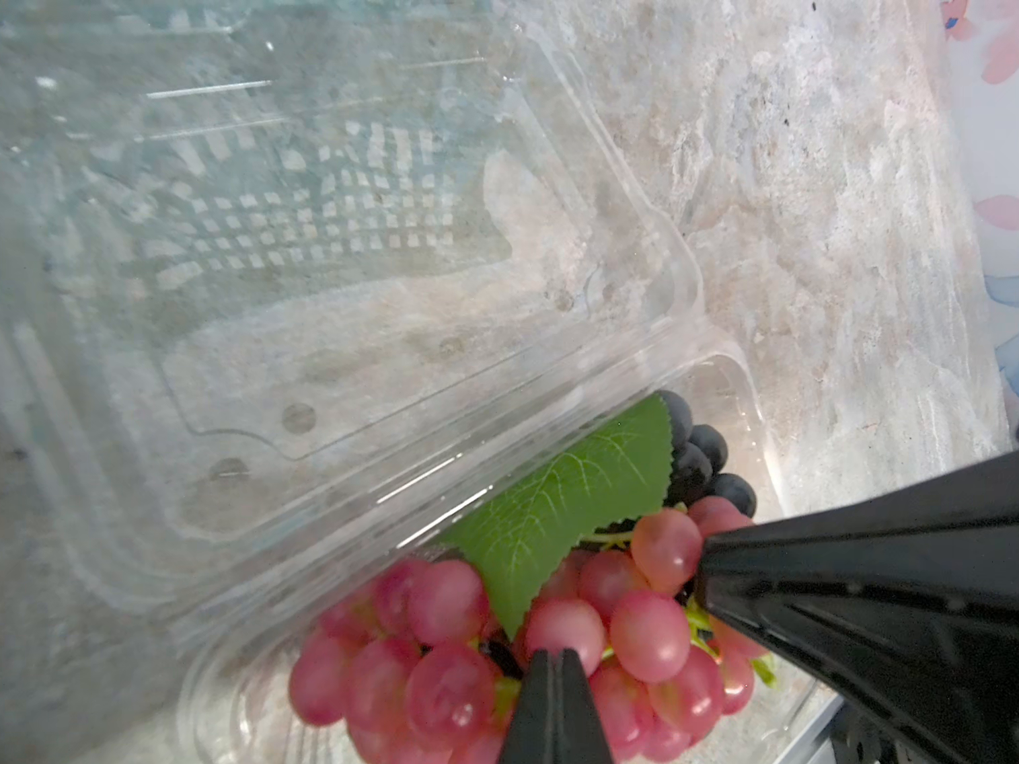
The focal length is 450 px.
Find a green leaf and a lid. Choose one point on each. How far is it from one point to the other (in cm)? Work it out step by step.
Green leaf: pixel (602, 483), depth ≈ 11.2 cm
Lid: pixel (292, 231), depth ≈ 13.8 cm
Offset in the image plane ≈ 11.4 cm
Depth offset = 13.8 - 11.2 = 2.6 cm
Straight-line distance = sqrt(offset in the image plane^2 + depth offset^2) = sqrt(11.4^2 + 2.6^2) = 11.7 cm
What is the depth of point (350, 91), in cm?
14.8
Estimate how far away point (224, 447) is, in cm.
12.7
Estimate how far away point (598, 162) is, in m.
0.197
